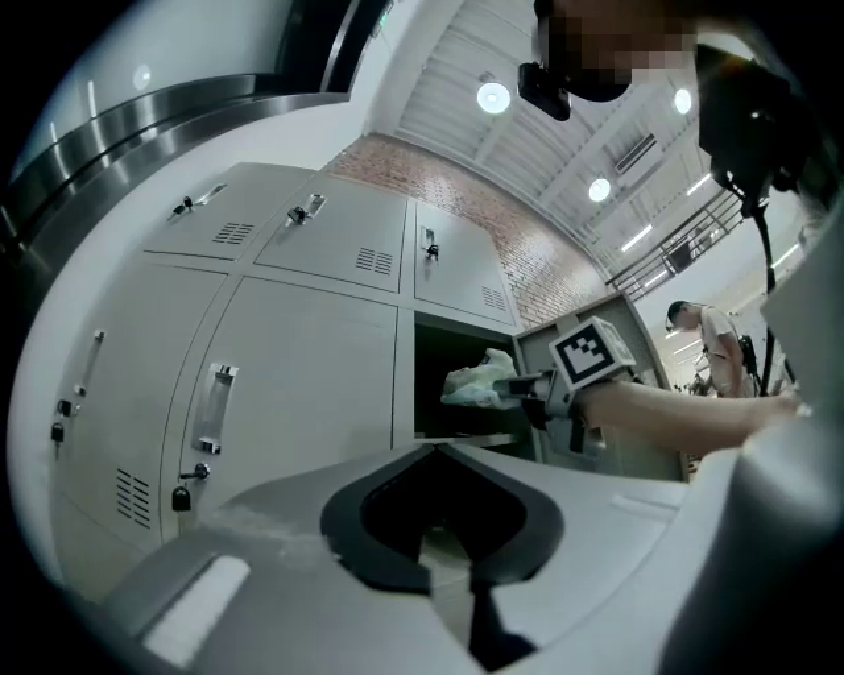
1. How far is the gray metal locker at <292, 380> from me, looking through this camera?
Around 218 mm
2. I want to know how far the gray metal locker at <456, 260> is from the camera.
Around 481 mm
